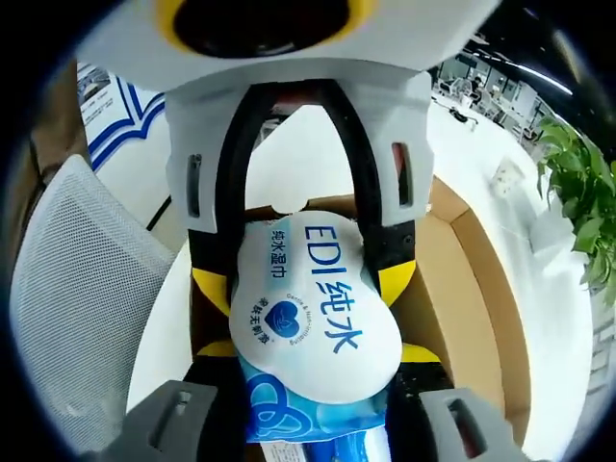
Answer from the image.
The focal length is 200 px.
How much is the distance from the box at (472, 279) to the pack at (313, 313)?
That's roughly 211 mm.
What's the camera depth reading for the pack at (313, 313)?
Close to 82 mm.
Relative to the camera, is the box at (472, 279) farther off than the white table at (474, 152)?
nope
